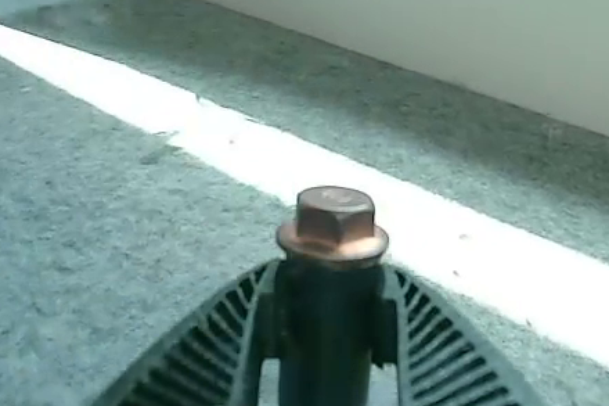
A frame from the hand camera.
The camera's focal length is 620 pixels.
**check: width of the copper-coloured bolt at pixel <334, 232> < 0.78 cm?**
Nope

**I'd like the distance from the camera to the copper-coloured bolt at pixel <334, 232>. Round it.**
4 in

